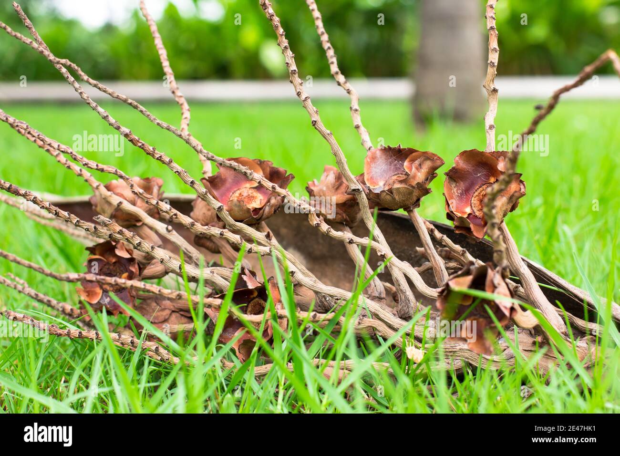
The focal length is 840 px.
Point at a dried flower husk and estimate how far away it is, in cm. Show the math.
Location: (244, 191)
Edges: (194, 205), (294, 177)
Size in the image = √((294 − 194)² + (205 − 177)²) = 104 px
True size ≈ 6.8 cm
Depth = focal length × true size / size in the image = 840 × 6.8 / 104 = 54.9 cm
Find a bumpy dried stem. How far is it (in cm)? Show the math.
Location: (96, 336)
Edges: (2, 314), (178, 358)
Size in the image = √((178 − 2)² + (358 − 314)²) = 181 px
True size ≈ 11.1 cm
Depth = focal length × true size / size in the image = 840 × 11.1 / 181 = 51.5 cm
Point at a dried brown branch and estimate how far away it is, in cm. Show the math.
Location: (531, 283)
Edges: (500, 224), (562, 334)
Size in the image = √((562 − 500)² + (334 − 224)²) = 126 px
True size ≈ 7.5 cm
Depth = focal length × true size / size in the image = 840 × 7.5 / 126 = 50.0 cm
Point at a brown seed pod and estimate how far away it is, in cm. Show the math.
Location: (475, 189)
Edges: (460, 232), (494, 151)
Size in the image = √((494 − 460)² + (232 − 151)²) = 88 px
True size ≈ 5.3 cm
Depth = focal length × true size / size in the image = 840 × 5.3 / 88 = 50.6 cm
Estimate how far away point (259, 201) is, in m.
0.55
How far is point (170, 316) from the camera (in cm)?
56.8
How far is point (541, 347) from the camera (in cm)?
49.9
